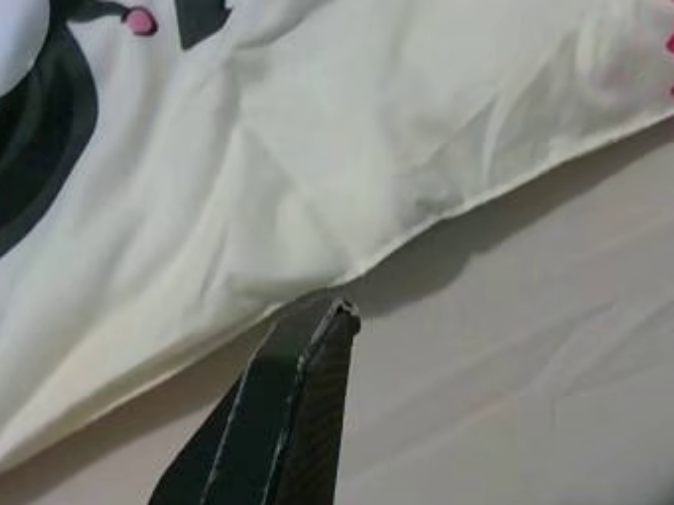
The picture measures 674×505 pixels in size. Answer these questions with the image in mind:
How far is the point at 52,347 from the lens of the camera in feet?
0.722

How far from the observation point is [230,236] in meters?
0.228

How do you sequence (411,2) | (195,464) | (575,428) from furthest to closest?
(411,2)
(575,428)
(195,464)

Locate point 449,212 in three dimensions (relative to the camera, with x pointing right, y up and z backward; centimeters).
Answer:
(3.3, 1.2, -24.0)

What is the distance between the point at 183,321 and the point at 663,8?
17.6 cm

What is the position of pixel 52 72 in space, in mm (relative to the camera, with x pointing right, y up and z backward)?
(-80, 52, -247)

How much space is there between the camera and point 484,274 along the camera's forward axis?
9.58 inches

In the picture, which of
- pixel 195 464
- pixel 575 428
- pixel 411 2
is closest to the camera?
pixel 195 464

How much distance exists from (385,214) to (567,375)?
0.069 metres

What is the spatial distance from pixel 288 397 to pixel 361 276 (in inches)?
6.39

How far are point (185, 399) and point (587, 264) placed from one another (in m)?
0.122

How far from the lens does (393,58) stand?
9.86 inches

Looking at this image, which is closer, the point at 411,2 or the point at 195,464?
the point at 195,464

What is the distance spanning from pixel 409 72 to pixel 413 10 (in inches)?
0.83

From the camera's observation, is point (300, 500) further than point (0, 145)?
No

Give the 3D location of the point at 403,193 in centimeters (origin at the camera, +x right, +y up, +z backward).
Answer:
(2.0, 1.7, -23.6)

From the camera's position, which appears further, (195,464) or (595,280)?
(595,280)

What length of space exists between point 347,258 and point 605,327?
0.256 ft

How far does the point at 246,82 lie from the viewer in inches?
9.68

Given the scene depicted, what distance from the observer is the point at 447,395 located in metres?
0.226

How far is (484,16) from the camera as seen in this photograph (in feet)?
0.819

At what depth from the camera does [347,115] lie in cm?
24.2

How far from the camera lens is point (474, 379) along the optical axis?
227 millimetres
